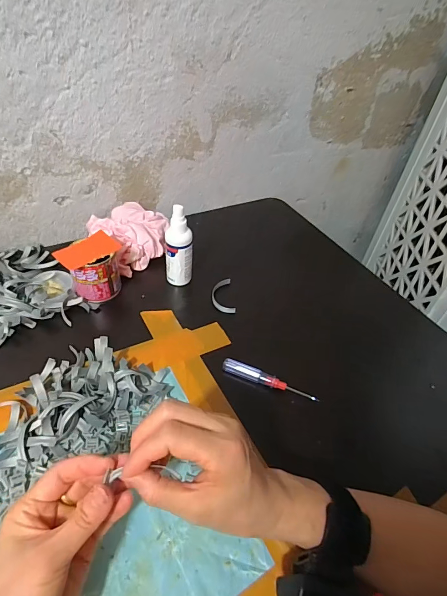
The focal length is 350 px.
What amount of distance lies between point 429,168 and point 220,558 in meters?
0.802

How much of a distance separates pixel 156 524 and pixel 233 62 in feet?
2.072

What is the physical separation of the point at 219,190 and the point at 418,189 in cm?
45.0

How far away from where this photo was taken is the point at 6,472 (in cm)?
33.1

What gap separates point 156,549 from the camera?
30.6 cm

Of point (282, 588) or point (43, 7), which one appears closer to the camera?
point (282, 588)

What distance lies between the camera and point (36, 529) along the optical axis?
9.60 inches

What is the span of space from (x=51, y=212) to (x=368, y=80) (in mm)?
666

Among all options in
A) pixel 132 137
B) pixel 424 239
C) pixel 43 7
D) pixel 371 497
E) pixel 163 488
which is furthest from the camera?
pixel 424 239

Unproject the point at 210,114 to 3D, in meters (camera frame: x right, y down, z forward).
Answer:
(-0.021, -0.311, 0.587)

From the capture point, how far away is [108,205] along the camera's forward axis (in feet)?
1.966

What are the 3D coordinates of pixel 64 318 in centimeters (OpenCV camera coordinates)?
(-21.7, 2.8, 47.3)

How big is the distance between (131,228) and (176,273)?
0.103m

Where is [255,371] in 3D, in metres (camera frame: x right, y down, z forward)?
(0.040, 0.092, 0.434)

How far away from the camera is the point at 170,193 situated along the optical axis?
2.124 feet

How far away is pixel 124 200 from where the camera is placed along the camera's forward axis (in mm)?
607

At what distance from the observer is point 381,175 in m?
0.950

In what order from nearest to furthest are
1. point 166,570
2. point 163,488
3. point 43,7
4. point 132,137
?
point 163,488 → point 166,570 → point 43,7 → point 132,137

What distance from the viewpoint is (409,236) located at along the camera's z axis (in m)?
0.795

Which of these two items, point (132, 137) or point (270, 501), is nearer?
point (270, 501)

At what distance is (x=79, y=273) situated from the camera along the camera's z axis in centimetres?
46.4

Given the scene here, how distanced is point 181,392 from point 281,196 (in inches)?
21.67

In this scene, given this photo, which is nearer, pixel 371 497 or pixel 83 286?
pixel 371 497
